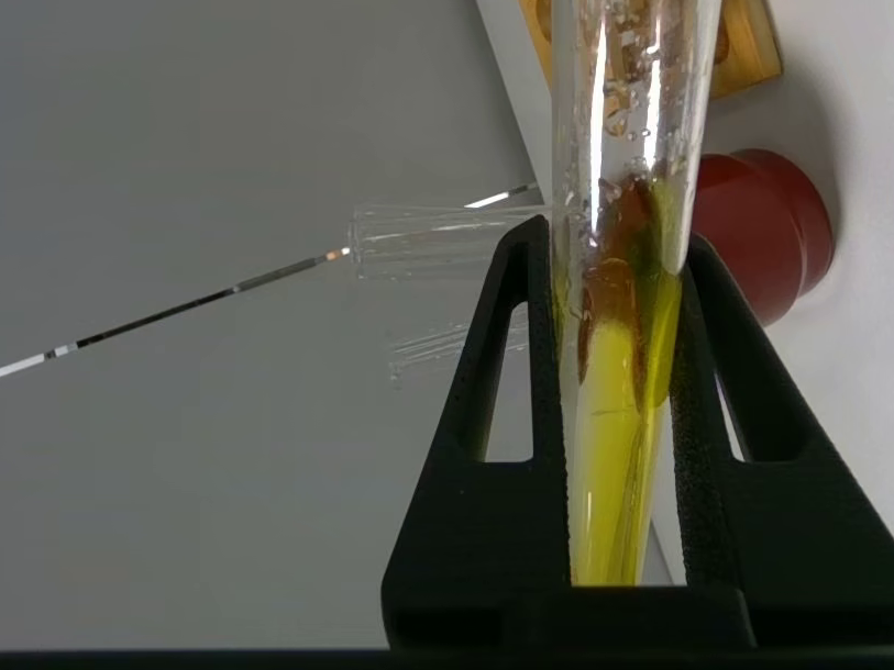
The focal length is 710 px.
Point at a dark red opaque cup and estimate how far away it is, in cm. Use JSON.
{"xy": [759, 207], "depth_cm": 27.3}
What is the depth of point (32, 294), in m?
0.34
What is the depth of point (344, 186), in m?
0.42
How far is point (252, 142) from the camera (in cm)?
39.5
